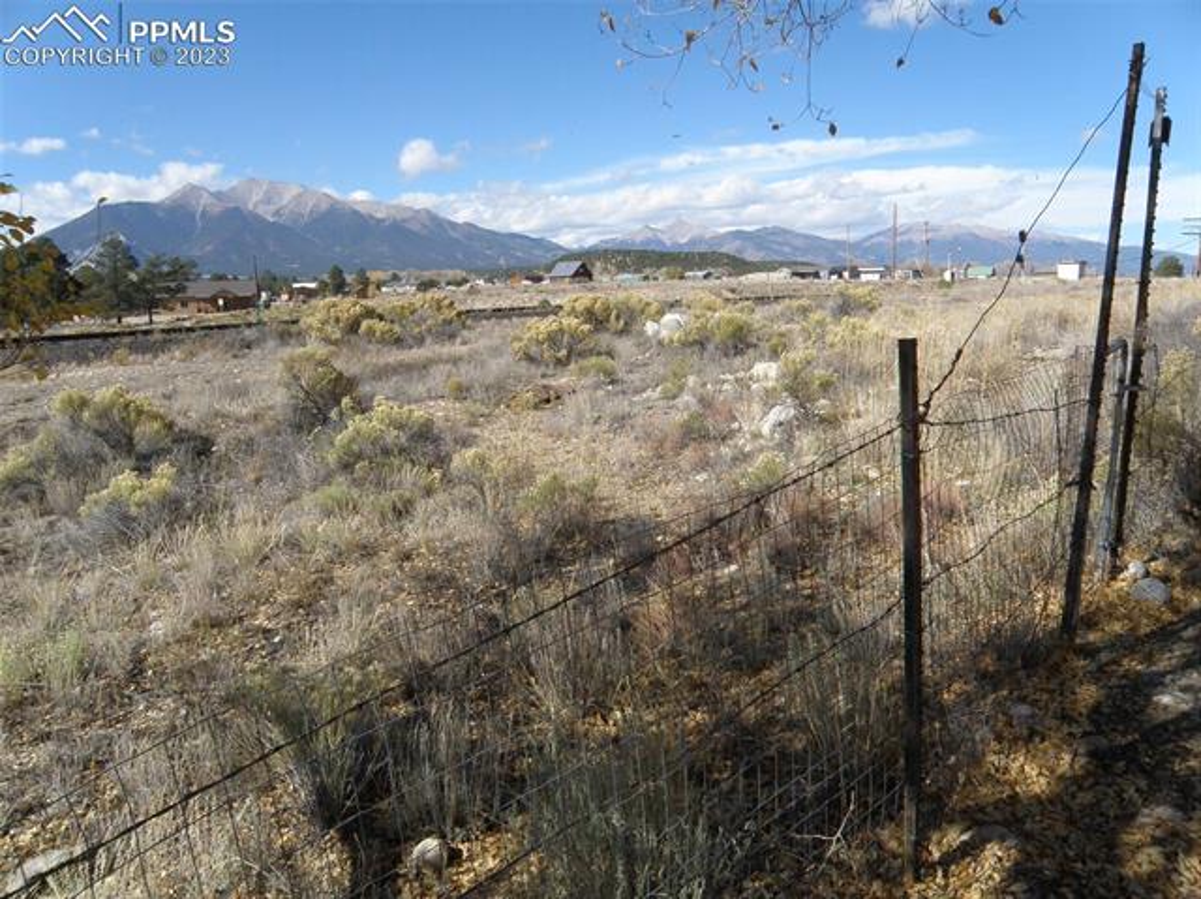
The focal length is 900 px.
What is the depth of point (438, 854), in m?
2.39
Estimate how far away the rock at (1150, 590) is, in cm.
443.7
